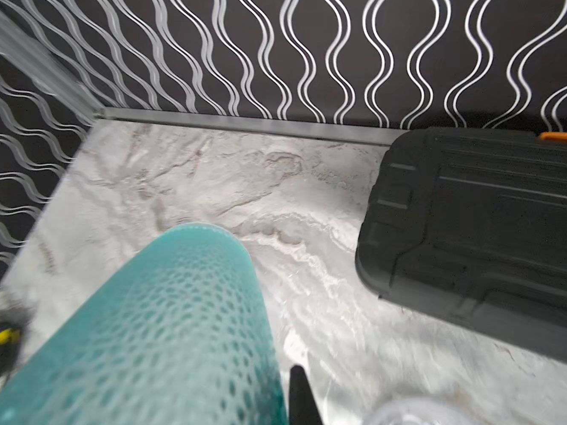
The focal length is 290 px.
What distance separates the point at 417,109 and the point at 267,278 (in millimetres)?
250

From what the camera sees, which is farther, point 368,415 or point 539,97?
point 539,97

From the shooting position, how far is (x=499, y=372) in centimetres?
21.8

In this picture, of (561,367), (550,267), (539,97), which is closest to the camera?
(550,267)

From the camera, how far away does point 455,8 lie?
25.6 cm

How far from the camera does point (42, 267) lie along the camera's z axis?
0.408 metres

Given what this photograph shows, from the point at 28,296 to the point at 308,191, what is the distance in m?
0.408

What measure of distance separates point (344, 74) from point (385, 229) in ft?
0.651

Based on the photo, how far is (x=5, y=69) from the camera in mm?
482

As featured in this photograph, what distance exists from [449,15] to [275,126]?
21.3cm

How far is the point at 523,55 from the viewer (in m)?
0.266

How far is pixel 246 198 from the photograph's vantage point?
0.353 m

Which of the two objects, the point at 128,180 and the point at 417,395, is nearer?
the point at 417,395

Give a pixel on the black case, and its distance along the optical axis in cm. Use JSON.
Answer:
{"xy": [528, 236], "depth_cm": 19.2}

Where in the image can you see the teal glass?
(161, 347)

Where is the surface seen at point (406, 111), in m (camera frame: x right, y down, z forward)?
(0.144, -0.111, 0.341)

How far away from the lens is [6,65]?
18.98 inches

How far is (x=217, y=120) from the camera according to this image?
436mm

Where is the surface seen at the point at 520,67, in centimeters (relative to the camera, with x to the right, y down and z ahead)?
(22.5, -12.8, 27.5)
